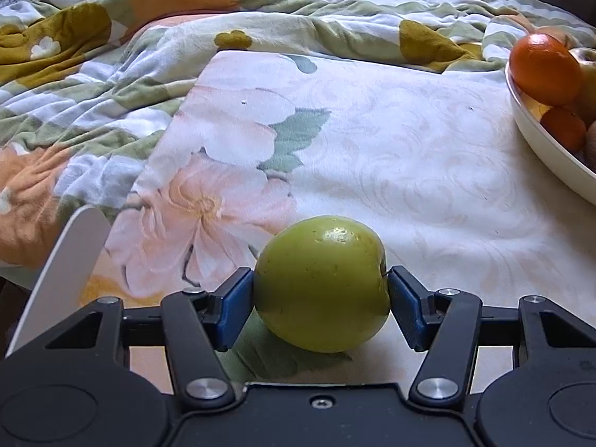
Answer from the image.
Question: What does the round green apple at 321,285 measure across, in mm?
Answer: 46 mm.

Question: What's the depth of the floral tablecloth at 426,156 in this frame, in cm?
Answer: 24 cm.

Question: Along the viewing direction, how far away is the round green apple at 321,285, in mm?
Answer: 124 mm.

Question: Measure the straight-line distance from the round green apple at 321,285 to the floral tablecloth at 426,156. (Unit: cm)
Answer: 14 cm.

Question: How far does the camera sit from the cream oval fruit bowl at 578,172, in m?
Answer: 0.20 m.

